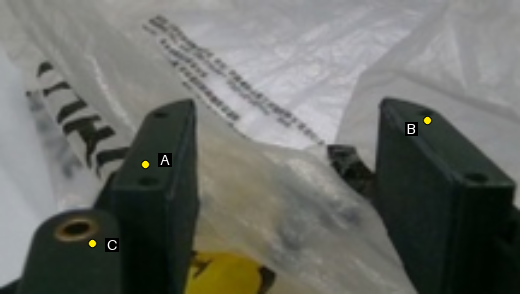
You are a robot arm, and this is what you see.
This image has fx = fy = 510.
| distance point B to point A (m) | 0.05 |
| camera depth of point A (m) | 0.08 |
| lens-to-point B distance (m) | 0.09 |
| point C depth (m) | 0.06 |
